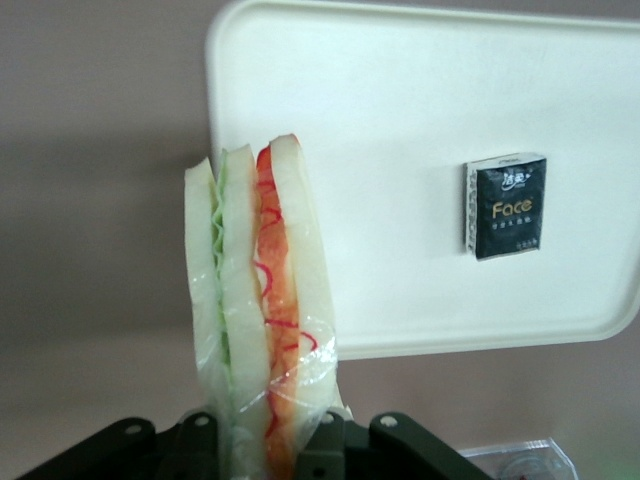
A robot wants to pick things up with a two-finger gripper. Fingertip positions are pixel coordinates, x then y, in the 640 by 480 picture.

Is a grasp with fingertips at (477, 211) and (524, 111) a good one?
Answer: No

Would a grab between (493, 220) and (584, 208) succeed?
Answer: No

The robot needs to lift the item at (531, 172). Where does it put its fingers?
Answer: [[444, 207], [549, 188]]

